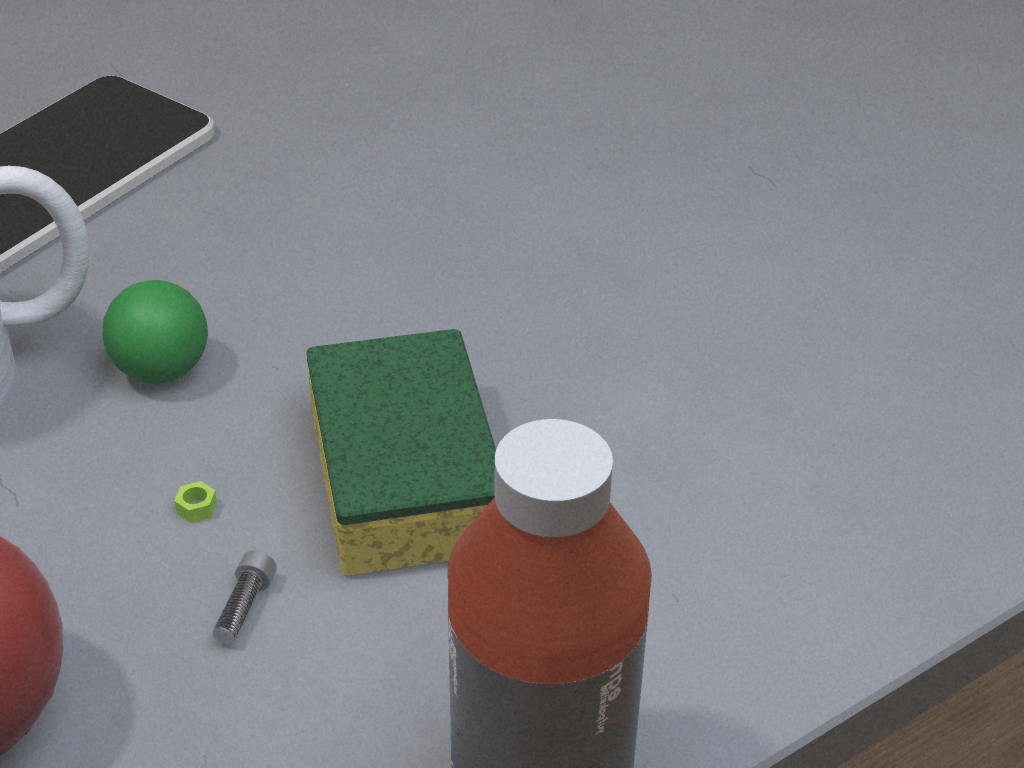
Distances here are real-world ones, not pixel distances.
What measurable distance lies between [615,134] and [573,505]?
405 mm

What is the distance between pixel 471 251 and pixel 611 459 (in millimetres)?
308

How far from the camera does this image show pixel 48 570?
582 millimetres

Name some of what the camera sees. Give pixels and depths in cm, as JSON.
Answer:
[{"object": "bottle", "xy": [547, 611], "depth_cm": 43.2}, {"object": "bolt", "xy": [244, 593], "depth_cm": 56.2}]

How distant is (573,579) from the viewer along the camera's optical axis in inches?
16.96

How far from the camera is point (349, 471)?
575mm

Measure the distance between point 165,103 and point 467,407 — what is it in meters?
0.28

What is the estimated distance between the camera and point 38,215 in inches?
28.56

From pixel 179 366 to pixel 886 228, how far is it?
0.31 meters

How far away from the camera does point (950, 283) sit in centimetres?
71.0

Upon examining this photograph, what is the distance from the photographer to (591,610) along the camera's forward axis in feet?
1.43

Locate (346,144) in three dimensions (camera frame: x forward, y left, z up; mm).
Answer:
(785, 77, 112)

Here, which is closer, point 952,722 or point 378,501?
point 378,501

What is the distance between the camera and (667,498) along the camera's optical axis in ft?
2.01

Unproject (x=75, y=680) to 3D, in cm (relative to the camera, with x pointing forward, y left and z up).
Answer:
(54.6, 14.1, -9.6)

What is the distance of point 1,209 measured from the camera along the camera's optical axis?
0.73m

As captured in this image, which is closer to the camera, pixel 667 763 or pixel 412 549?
pixel 667 763

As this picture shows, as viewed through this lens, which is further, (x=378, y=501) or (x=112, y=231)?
(x=112, y=231)
